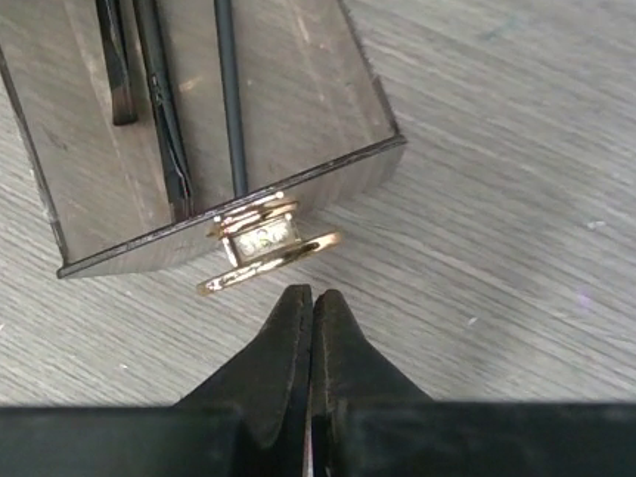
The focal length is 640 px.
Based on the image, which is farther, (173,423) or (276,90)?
(276,90)

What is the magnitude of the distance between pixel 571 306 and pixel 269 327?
116 mm

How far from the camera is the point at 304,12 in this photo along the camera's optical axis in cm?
20.4

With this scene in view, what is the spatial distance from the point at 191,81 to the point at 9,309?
95 millimetres

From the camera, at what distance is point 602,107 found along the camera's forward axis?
0.641ft

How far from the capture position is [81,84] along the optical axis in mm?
201

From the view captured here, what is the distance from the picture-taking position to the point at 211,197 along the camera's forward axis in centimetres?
20.5

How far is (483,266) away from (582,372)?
4.3 cm

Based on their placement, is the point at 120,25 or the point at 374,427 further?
the point at 120,25

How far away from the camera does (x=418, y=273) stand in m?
0.20

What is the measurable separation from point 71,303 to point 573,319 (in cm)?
15.8

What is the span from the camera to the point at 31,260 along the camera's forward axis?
208mm

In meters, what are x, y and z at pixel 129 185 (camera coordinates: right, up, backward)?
(-0.060, 0.017, -0.205)

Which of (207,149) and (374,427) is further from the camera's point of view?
(207,149)

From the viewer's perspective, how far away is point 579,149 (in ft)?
0.64

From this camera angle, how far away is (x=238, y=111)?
204 millimetres

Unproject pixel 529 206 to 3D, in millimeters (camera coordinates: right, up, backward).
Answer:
(65, 10, -196)

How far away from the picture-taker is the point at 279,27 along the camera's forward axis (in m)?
0.20

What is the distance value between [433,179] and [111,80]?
108mm

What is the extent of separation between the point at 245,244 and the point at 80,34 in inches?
4.56

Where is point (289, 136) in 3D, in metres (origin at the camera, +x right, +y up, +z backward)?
(-0.009, 0.032, -0.203)
